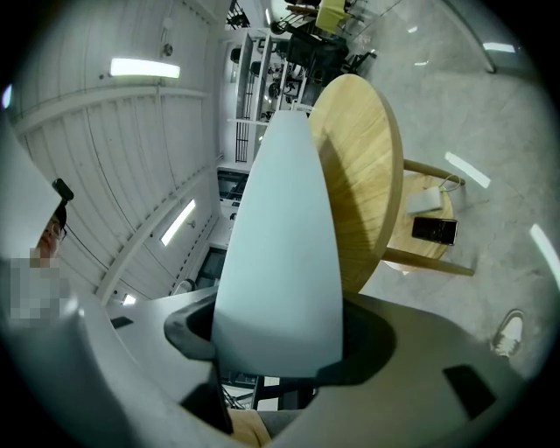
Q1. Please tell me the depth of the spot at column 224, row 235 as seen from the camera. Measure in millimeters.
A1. around 4616 millimeters

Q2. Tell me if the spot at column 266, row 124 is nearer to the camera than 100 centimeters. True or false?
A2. false

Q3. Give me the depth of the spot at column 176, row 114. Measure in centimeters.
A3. around 188.4 centimeters

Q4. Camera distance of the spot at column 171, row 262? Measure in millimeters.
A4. around 2853 millimeters

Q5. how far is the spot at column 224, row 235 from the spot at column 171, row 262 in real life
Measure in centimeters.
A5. around 201.6 centimeters

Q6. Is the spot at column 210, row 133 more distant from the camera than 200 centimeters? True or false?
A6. true

